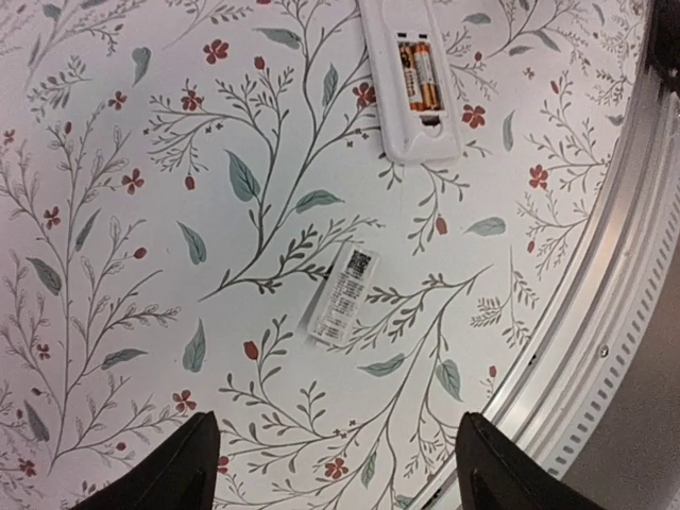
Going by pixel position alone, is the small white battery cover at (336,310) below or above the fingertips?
above
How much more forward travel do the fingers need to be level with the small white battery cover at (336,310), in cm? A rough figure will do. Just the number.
11
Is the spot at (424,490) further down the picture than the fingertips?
yes
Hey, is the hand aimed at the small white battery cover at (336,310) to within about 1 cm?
no
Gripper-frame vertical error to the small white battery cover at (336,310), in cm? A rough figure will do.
down by 3
